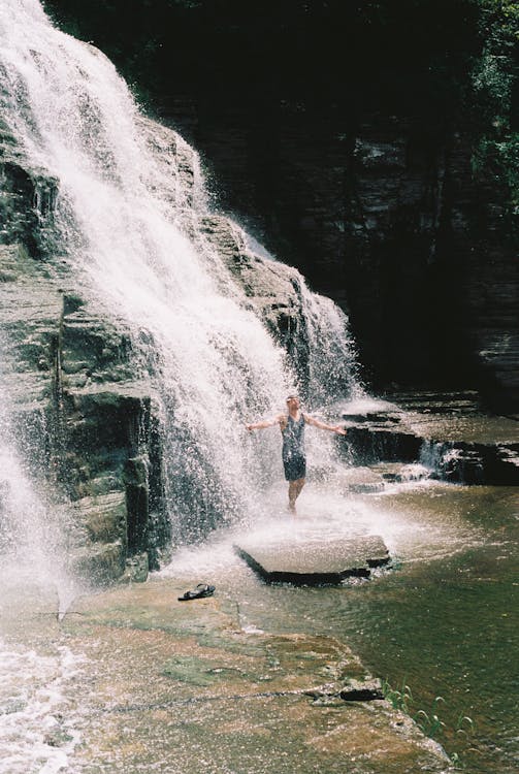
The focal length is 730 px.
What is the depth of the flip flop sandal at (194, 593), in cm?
556.2
